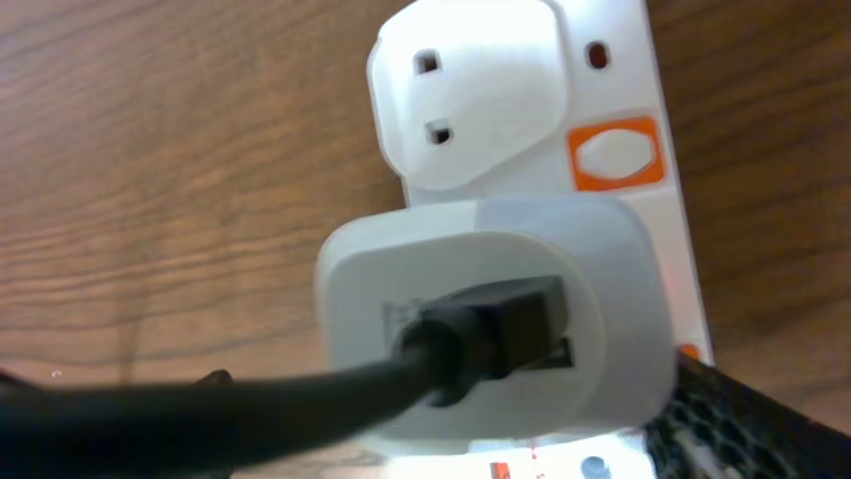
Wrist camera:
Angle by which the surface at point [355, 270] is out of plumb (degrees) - 86°
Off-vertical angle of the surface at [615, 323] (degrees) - 69°
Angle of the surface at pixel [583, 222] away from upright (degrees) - 51°
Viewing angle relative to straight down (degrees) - 18°
